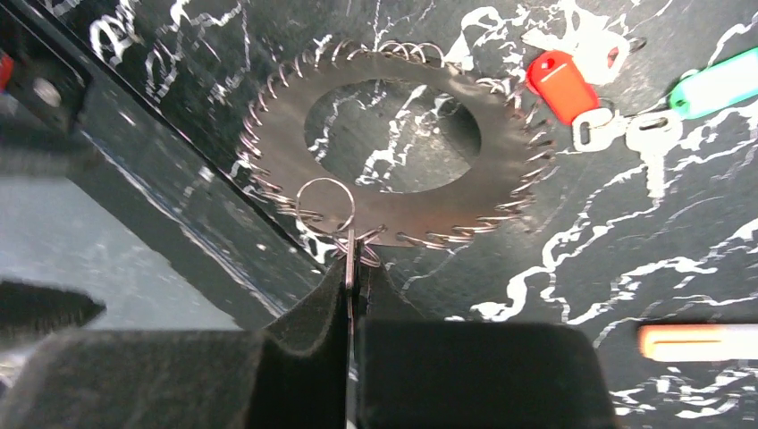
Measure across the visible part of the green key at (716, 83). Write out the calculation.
Physical span ≈ 2.2 cm
Edges: (709, 67), (726, 106)
Span in the image = √((726 − 709)² + (106 − 67)²) = 43 px
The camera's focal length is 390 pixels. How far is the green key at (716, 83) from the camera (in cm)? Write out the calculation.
Distance from the camera = focal length × physical span / span in the image = 390 × 2.2 / 43 = 20.0 cm
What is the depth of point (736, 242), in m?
0.229
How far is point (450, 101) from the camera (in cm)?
23.9
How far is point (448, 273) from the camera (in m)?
0.291
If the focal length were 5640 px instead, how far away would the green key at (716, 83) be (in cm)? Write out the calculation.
Distance from the camera = focal length × physical span / span in the image = 5640 × 2.2 / 43 = 288.6 cm
